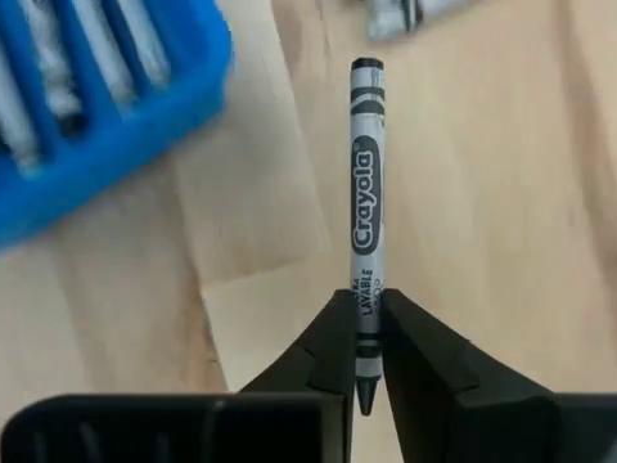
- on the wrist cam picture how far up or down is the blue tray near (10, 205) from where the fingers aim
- Up 0.032 m
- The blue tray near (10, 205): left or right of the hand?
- Left
